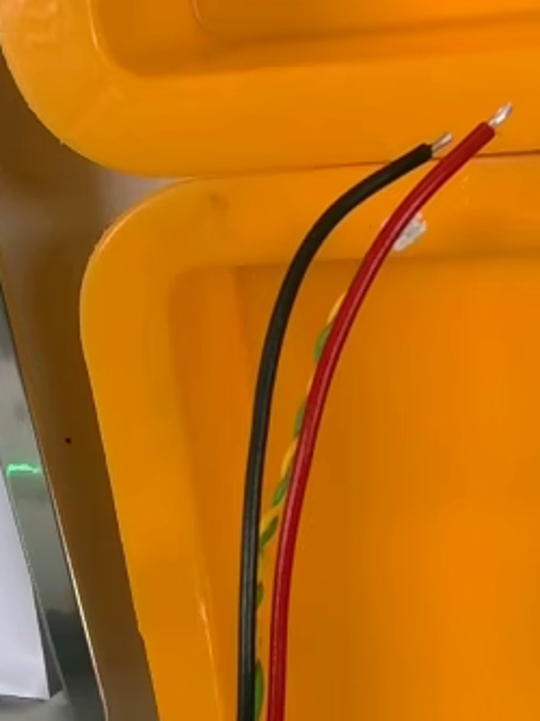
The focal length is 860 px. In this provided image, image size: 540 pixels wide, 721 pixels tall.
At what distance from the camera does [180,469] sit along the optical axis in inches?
6.50

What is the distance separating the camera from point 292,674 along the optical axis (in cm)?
26.0

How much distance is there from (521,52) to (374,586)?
0.157m

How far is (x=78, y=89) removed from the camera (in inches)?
5.59

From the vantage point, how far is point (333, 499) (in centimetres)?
23.7

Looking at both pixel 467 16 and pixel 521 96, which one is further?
pixel 467 16

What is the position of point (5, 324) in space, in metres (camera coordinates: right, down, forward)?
(-0.060, -0.008, 0.196)

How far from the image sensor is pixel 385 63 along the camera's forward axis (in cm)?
13.7

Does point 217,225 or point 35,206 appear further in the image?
point 35,206

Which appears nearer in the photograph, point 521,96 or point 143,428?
point 521,96

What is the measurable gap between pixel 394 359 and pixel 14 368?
94 mm

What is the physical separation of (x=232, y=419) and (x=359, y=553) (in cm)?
6.2

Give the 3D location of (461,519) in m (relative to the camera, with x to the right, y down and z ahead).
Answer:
(0.053, 0.044, 0.235)

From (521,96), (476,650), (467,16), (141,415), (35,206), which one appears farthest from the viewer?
(476,650)

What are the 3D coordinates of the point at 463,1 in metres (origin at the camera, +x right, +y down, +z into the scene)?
(0.041, -0.076, 0.193)

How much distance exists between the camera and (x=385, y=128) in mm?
140

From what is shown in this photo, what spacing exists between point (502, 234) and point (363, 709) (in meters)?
0.177

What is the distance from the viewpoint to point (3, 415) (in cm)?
20.5

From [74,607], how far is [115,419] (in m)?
0.086

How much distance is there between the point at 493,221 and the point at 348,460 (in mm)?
103

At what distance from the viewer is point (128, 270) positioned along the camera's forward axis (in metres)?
0.152

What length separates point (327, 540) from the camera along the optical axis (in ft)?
0.792

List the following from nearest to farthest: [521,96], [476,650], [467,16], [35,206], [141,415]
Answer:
[521,96] < [141,415] < [467,16] < [35,206] < [476,650]
